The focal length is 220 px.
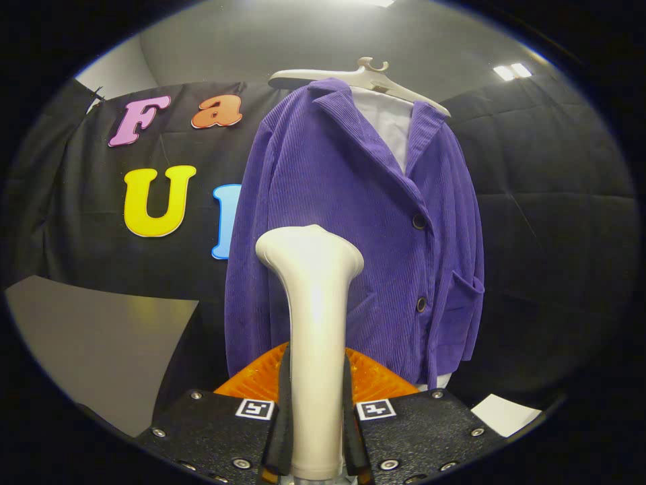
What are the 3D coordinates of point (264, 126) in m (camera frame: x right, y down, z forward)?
(-0.077, -0.181, 0.253)

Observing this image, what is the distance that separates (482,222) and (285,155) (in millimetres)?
715

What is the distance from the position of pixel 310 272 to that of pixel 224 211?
70.0 centimetres

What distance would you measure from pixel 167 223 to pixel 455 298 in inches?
33.52

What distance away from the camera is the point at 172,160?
64.7cm

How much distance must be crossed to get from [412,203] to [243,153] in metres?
0.742

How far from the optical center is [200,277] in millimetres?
693

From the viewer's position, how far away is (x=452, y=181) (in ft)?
0.954

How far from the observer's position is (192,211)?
68.7 cm

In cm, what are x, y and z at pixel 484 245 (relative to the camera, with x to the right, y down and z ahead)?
(55.4, 0.5, 60.9)

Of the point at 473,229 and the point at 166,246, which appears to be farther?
the point at 166,246

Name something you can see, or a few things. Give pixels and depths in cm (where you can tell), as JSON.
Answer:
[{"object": "purple corduroy jacket", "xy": [350, 222], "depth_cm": 25.3}, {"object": "white hanger", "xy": [364, 77]}, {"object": "patch pocket", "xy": [459, 303], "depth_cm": 26.4}, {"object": "garment steamer", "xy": [315, 337], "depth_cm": 11.5}]

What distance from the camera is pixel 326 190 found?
24.8 centimetres

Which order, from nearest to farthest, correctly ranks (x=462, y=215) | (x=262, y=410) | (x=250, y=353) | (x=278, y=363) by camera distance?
(x=262, y=410)
(x=278, y=363)
(x=250, y=353)
(x=462, y=215)

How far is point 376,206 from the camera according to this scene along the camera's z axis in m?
0.258

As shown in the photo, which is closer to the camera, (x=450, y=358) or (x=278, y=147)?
(x=278, y=147)

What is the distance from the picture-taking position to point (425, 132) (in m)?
0.275

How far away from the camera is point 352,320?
238mm
